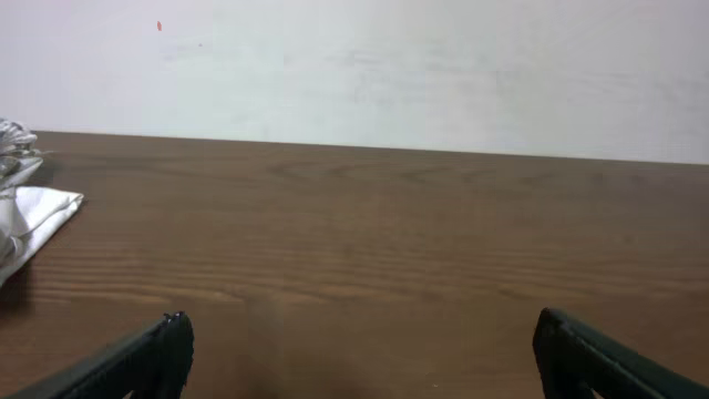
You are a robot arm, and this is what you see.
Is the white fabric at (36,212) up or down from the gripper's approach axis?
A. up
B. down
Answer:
B. down
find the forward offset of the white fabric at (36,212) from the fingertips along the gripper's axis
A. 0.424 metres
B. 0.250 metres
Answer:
B. 0.250 metres
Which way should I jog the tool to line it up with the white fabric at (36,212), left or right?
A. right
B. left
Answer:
B. left
